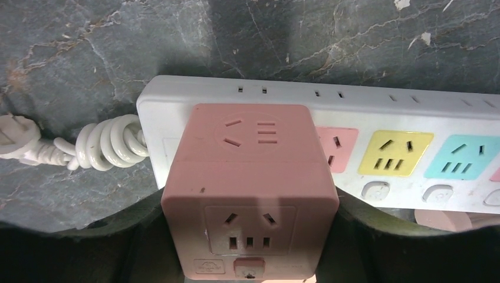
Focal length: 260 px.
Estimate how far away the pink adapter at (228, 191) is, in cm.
8.5
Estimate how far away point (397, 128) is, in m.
0.14
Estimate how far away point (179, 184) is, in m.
0.08
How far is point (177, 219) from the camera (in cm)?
8.6
